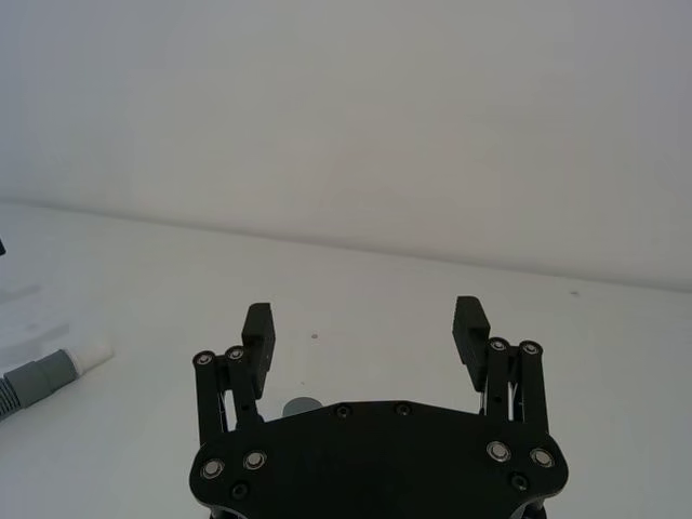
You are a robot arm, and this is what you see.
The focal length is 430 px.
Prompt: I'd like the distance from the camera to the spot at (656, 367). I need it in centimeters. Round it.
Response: approximately 32 cm

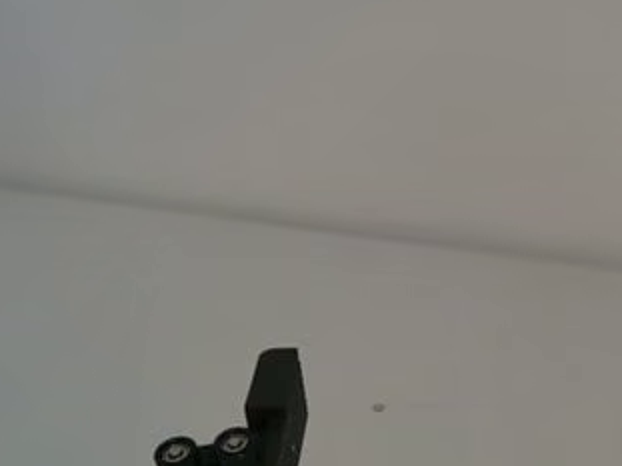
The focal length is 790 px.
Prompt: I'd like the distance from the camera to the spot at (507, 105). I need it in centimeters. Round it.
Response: approximately 40 cm

